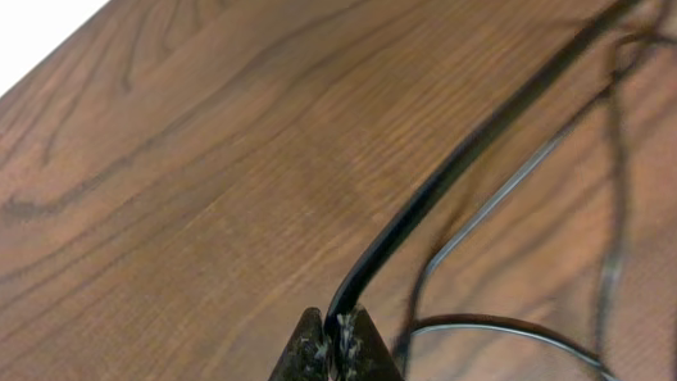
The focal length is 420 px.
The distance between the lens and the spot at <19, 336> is 10 inches.
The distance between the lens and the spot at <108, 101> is 11 inches.
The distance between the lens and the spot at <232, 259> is 10 inches.
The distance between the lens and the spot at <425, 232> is 10 inches.
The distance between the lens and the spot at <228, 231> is 10 inches.
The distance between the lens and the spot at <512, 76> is 10 inches.
